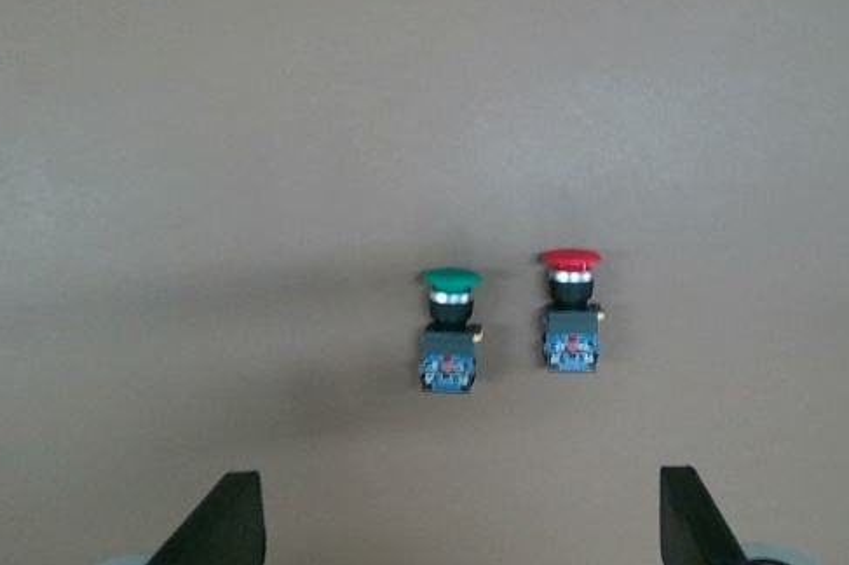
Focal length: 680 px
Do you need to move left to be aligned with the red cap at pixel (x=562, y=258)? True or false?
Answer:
False.
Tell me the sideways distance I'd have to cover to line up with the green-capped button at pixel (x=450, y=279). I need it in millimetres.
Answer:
22 millimetres left.
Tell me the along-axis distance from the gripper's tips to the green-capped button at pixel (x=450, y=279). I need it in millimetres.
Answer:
Roughly 274 millimetres.
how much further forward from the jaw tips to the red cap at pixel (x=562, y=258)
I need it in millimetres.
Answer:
Roughly 279 millimetres.
